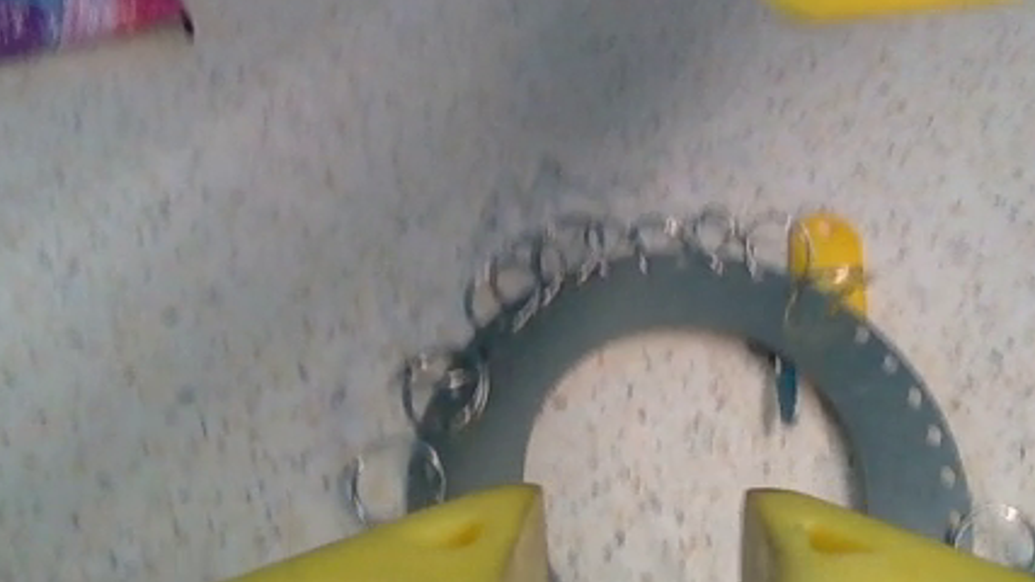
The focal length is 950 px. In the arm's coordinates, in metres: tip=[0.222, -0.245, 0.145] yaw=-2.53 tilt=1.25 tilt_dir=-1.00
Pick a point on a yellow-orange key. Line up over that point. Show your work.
Yellow-orange key: pixel (825, 255)
Where the gripper would land: below the image
Error right in the image ≈ 0.071 m
Error up in the image ≈ 0.152 m
Image right, in the arm's axes = (cos(yaw), sin(yaw)) = (cos(-2.53), sin(-2.53)) = (-0.819, -0.574)
Image up, in the arm's axes = (-sin(yaw), cos(yaw)) = (0.574, -0.819)
Move = error right · image right + error up · image up = 0.071 · (-0.819, -0.574) + 0.152 · (0.574, -0.819) = (0.029, -0.165) m
Goal = tip + move = (0.222, -0.245) + (0.029, -0.165) = (0.251, -0.410) m
Length of the move = √(0.029² + (-0.165)²) = 0.168 m
Lined up already (within 0.02 m)? 0.168 ≥ 0.02, so no
